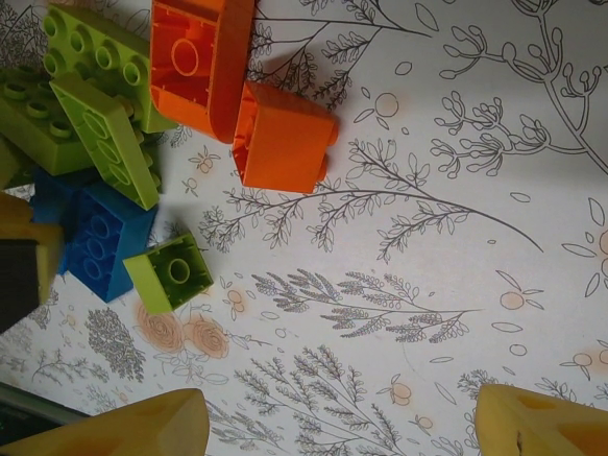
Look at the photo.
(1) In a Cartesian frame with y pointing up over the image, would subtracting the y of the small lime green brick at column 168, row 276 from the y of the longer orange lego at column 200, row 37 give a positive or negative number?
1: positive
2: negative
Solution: 1
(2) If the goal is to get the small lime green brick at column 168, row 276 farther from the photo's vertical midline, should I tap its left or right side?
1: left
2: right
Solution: 2
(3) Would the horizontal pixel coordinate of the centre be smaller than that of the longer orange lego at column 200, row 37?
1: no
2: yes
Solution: 1
